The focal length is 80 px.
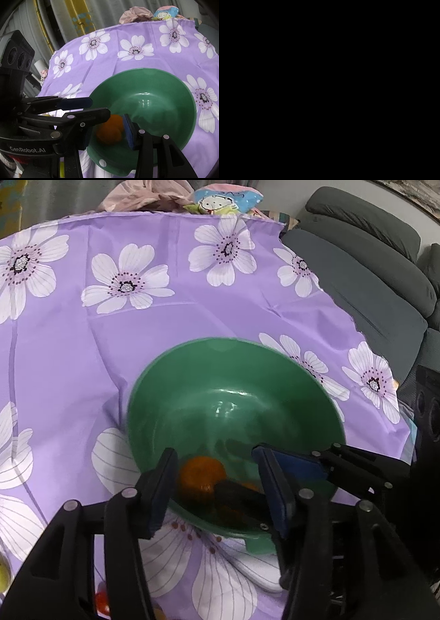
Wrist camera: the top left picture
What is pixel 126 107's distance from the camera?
0.214 metres

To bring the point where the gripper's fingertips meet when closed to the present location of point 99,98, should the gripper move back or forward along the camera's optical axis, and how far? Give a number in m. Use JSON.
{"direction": "forward", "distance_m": 0.071}

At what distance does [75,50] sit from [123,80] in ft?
1.813

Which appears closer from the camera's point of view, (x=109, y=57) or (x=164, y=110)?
(x=164, y=110)

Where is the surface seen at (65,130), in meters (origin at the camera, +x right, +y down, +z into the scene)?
(-0.032, 0.027, 0.053)

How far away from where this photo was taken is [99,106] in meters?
0.197

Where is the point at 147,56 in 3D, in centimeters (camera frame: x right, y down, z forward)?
(21.6, -21.2, 40.8)

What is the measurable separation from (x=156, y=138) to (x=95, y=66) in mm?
490

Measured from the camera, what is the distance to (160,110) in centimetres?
17.4

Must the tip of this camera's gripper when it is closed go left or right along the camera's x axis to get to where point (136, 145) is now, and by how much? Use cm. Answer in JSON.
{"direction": "right", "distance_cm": 2.3}

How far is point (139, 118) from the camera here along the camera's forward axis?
185 mm

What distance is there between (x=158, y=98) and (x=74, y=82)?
0.394 meters

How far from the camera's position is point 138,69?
19.8 cm

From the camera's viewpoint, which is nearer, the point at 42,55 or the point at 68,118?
the point at 68,118

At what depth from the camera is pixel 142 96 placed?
8.51 inches

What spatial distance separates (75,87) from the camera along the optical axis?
37.8 centimetres

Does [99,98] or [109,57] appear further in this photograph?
[109,57]

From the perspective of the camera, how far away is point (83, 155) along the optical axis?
0.418 feet

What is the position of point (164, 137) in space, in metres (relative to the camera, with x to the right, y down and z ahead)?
(0.054, 0.042, 0.060)

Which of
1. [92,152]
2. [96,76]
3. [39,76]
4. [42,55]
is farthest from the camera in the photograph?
[39,76]

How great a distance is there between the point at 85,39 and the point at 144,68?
22.27 inches

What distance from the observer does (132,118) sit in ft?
0.624

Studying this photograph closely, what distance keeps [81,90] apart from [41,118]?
0.967ft

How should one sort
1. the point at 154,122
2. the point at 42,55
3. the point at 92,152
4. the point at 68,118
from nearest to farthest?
the point at 68,118 → the point at 92,152 → the point at 154,122 → the point at 42,55

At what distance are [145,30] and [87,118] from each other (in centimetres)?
59.5

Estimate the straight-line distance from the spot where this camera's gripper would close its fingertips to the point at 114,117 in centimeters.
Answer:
2.9

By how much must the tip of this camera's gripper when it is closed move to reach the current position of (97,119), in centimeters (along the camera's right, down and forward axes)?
(-1.3, -1.0, -4.6)
